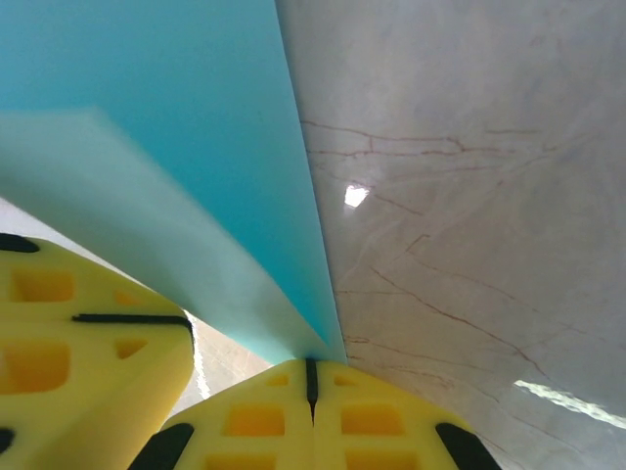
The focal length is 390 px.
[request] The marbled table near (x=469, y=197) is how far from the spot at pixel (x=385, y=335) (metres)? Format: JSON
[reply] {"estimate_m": 0.034}
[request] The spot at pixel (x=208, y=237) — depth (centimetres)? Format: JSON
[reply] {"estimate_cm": 8.1}
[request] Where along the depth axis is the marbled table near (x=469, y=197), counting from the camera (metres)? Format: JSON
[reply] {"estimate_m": 0.055}
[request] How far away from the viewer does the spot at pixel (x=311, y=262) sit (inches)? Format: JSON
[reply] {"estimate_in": 2.9}
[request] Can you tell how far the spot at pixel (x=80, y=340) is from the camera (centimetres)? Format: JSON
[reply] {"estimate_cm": 6.6}
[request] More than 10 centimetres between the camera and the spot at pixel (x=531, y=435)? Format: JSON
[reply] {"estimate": false}
